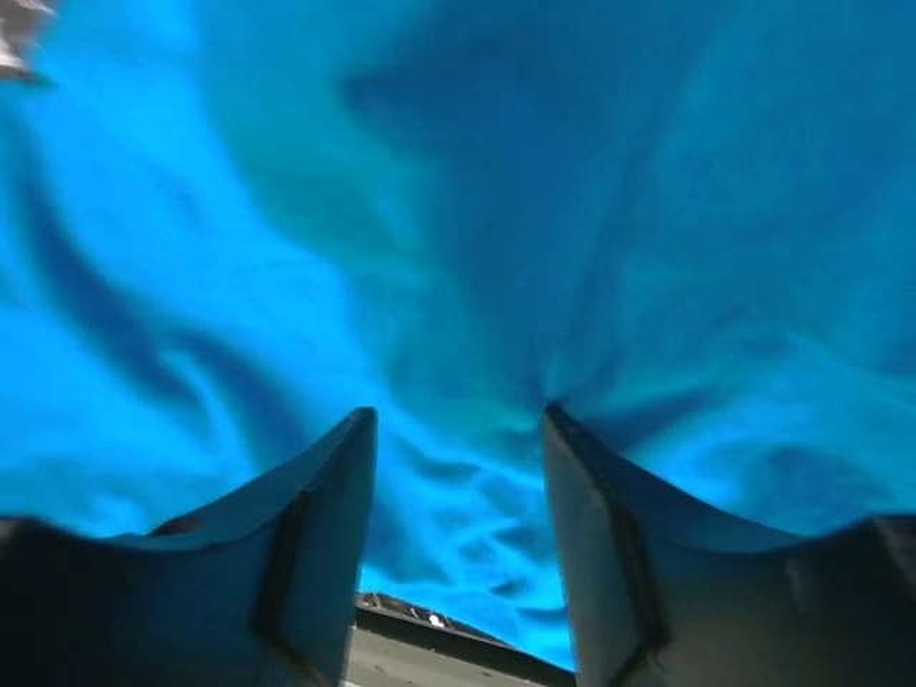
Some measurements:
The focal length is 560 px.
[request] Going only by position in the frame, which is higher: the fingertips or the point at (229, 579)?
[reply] the fingertips
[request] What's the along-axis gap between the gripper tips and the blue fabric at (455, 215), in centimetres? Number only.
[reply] 1.6
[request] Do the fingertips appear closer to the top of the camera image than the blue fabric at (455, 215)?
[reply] no
